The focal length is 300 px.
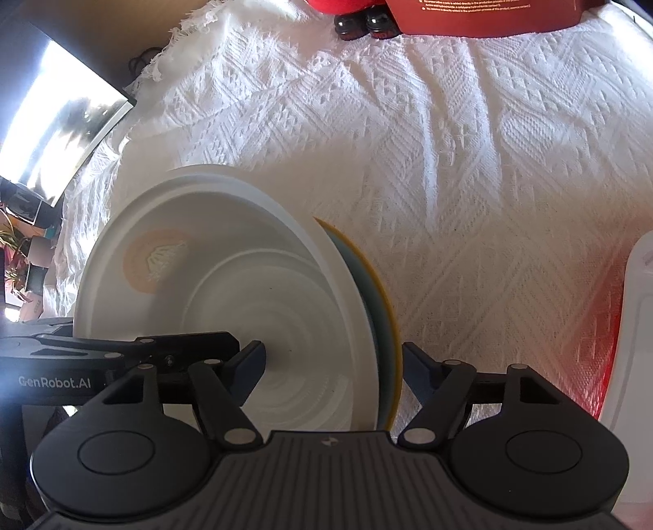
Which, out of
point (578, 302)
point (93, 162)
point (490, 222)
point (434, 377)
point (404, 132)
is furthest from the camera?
point (93, 162)

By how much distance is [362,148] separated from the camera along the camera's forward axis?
0.218m

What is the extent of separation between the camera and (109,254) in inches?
4.19

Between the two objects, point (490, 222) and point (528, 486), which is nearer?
point (528, 486)

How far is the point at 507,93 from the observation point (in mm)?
167

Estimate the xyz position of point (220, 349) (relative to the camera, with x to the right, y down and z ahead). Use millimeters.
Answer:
(-49, 34, 128)

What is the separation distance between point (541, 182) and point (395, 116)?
120 millimetres

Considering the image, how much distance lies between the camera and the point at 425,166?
0.621 feet

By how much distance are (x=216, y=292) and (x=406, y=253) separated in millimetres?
112

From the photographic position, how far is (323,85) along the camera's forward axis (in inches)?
10.06

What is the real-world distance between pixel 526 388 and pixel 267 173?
25.5 centimetres

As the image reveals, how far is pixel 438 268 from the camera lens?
0.170 metres

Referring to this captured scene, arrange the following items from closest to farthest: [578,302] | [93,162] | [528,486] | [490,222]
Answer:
[528,486], [578,302], [490,222], [93,162]

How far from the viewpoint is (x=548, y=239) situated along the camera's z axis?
0.141 metres

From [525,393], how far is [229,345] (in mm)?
120

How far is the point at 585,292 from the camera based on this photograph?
0.407 ft

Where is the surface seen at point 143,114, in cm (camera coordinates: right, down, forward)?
(-30.1, -25.8, 37.3)

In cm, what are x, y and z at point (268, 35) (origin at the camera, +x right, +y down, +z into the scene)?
(-7.5, -29.1, 28.1)

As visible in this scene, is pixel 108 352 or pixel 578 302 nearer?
pixel 108 352

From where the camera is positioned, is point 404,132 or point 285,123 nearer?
point 404,132

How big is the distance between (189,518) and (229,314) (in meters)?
0.118

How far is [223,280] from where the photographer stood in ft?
0.469

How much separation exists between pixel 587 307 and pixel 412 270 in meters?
0.110
